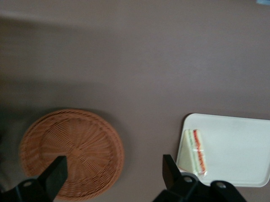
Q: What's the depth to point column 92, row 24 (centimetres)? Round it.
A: 46 cm
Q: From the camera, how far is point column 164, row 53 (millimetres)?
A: 492 mm
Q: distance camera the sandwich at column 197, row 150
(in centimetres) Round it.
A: 52 cm
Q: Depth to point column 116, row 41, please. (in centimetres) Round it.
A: 47 cm
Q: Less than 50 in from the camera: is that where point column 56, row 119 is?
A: yes
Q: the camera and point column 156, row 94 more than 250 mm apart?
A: yes
